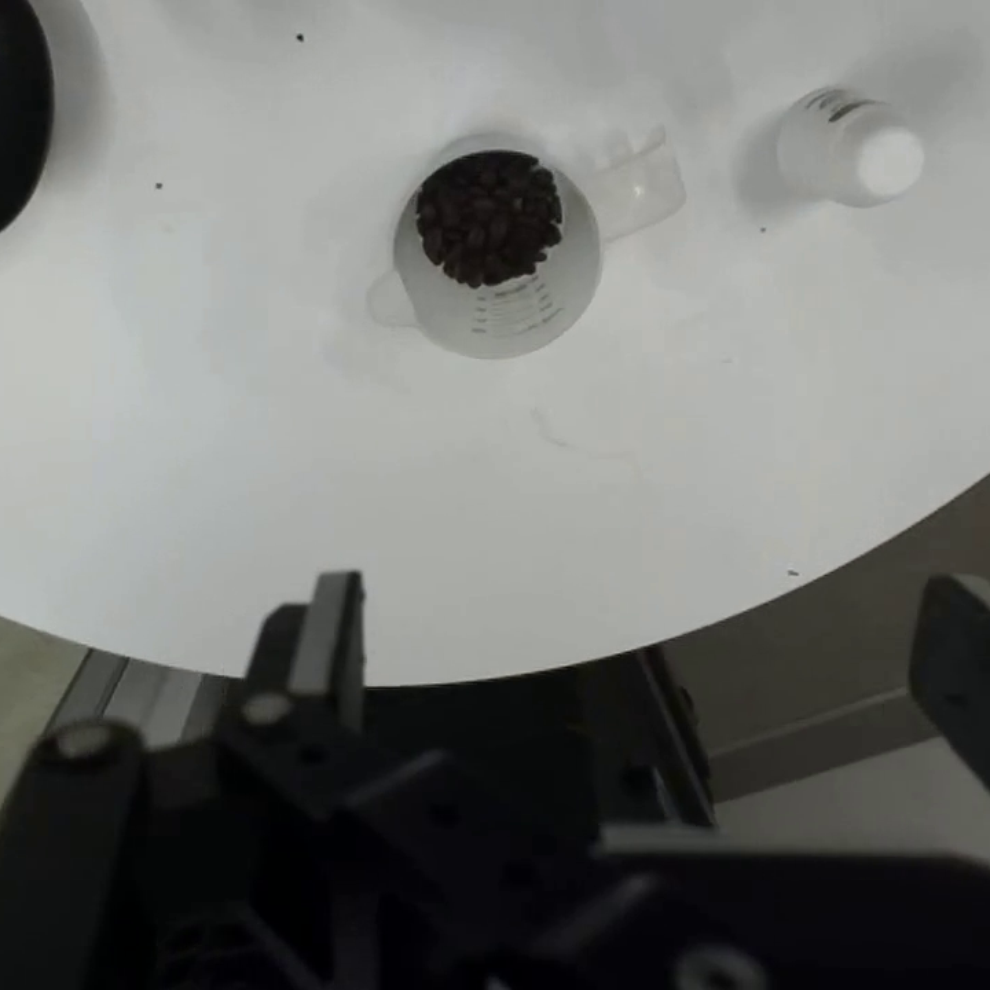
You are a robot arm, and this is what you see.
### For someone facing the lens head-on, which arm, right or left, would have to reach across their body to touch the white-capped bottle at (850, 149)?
right

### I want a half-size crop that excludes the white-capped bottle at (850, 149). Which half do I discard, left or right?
right

